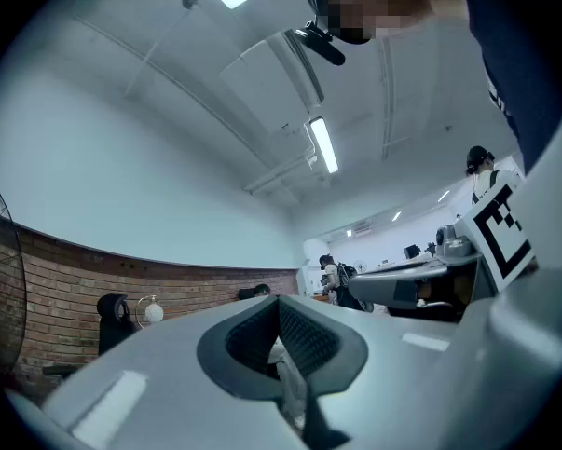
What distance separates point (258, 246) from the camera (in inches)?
87.20

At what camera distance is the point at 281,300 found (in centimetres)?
9.6

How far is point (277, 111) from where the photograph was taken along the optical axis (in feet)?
4.234

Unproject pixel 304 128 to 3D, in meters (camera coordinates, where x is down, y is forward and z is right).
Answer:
(-1.203, 1.544, 0.289)

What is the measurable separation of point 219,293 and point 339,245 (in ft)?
19.560

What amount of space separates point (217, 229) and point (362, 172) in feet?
11.684

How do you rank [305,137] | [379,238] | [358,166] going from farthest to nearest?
[379,238] > [358,166] > [305,137]

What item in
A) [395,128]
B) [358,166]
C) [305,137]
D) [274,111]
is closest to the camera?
[274,111]

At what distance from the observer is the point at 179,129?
1422 mm

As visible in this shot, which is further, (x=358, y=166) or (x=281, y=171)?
(x=358, y=166)

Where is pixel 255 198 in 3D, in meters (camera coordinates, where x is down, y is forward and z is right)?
(-0.497, 2.626, -0.477)

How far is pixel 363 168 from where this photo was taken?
324.5 centimetres

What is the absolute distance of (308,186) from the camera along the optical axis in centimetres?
344.7

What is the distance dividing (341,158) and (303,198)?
1444mm

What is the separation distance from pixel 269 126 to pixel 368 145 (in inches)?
93.33

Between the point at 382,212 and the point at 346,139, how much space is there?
1.866 m

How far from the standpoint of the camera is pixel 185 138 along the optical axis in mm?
1499

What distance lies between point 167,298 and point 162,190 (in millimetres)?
1005

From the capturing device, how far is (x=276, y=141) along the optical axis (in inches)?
86.53

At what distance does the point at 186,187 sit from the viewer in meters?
1.375

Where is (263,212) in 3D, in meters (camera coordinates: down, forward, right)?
(-0.236, 2.700, -0.343)

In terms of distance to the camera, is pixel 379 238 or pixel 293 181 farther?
pixel 379 238

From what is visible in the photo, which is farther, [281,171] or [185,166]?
[281,171]
